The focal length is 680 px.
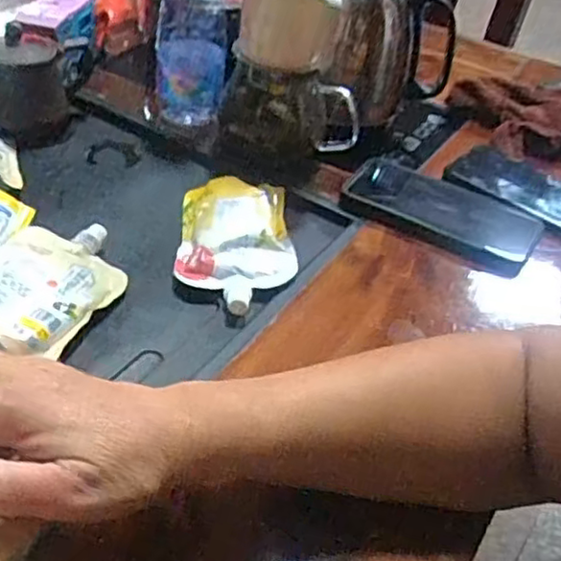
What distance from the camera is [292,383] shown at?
0.349 m

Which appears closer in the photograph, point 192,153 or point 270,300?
point 270,300

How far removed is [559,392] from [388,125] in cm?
44.4

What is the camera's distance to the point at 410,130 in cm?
73.3

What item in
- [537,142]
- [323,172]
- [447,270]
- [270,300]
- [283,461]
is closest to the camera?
[283,461]

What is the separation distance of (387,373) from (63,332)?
0.716 feet

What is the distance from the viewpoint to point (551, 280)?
561mm

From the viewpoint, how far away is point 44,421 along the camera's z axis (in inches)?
10.74

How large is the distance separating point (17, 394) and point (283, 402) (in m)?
0.127

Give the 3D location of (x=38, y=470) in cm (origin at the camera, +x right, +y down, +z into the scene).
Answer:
(-9.9, 7.7, 26.6)

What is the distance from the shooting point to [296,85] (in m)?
0.616

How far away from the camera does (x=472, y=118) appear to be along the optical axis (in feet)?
2.519

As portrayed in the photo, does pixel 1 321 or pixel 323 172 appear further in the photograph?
pixel 323 172

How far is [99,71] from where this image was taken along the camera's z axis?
0.738 m

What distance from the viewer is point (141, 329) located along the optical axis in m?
0.474

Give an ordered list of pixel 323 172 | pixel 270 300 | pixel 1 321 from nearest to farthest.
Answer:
pixel 1 321 → pixel 270 300 → pixel 323 172

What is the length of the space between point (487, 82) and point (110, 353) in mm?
566

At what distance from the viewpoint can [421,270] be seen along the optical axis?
549 mm

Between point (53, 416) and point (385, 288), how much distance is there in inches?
12.18

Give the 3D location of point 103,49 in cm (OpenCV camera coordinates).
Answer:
(-19.3, -25.0, 75.0)

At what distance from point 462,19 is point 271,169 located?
1164 mm

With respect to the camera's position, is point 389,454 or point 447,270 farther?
point 447,270

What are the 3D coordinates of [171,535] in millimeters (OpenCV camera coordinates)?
(-55, 129, 332)
